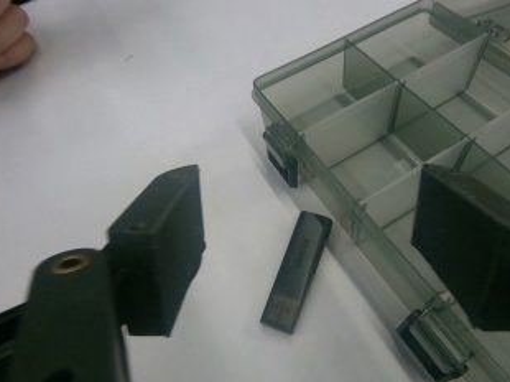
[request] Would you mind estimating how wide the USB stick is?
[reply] 1.7 centimetres
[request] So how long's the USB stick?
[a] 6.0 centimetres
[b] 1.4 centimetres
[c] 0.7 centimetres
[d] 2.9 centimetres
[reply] [a]
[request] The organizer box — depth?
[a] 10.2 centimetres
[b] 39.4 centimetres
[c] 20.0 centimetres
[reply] [c]
